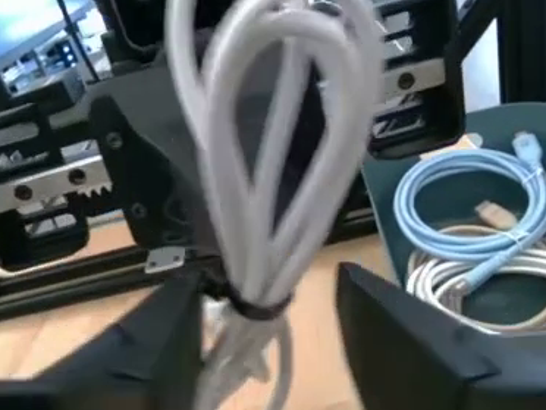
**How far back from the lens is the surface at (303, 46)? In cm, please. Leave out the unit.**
7.3

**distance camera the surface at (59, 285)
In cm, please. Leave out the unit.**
60.9

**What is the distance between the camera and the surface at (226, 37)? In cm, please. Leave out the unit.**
6.8

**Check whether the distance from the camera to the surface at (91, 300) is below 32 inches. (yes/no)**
yes

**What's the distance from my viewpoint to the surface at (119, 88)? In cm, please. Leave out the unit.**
14.2

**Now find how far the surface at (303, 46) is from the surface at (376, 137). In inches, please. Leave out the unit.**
4.9

